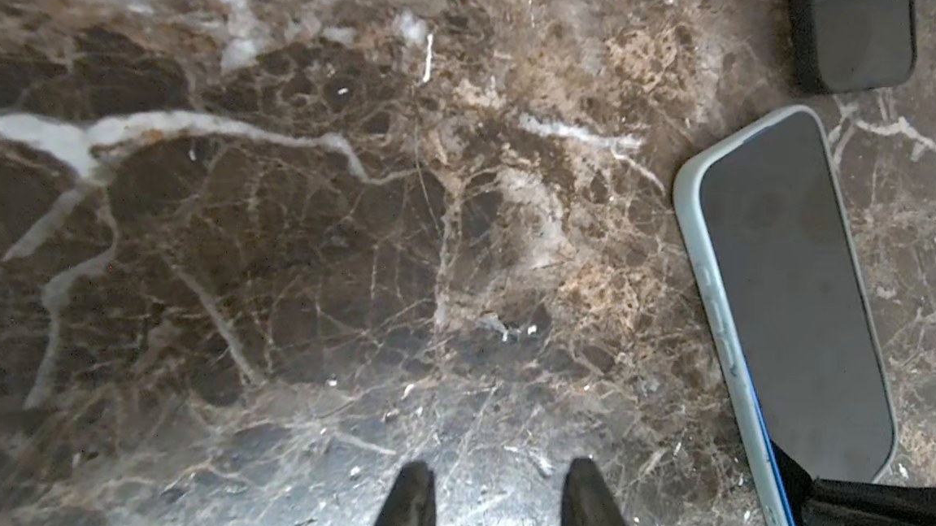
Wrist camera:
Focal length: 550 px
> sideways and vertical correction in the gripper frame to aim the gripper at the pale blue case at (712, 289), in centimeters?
Right by 7.6 cm and down by 2.6 cm.
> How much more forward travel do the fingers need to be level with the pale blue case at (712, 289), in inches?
Roughly 3.5 in.
